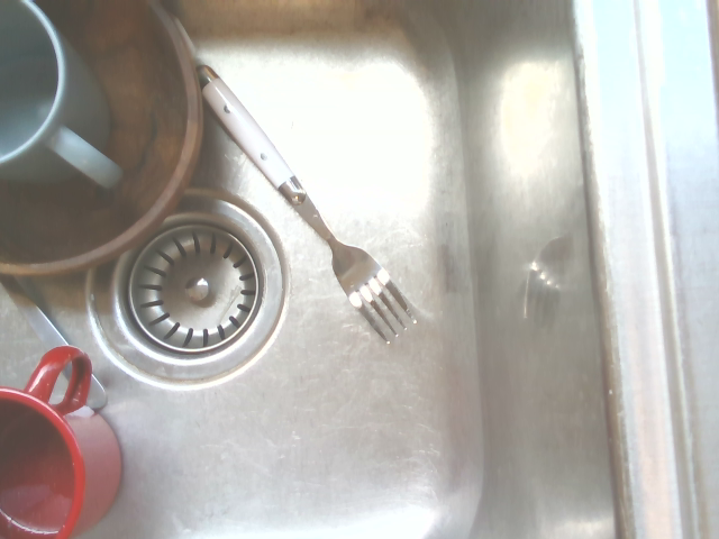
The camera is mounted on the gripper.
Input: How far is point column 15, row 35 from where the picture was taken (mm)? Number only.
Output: 376
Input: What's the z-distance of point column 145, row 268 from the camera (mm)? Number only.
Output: 413
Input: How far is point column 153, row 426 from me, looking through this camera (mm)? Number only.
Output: 404
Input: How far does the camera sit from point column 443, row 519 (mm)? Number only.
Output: 401
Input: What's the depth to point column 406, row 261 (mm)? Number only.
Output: 410
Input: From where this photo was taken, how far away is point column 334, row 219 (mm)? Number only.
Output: 412
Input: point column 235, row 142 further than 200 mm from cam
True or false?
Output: true
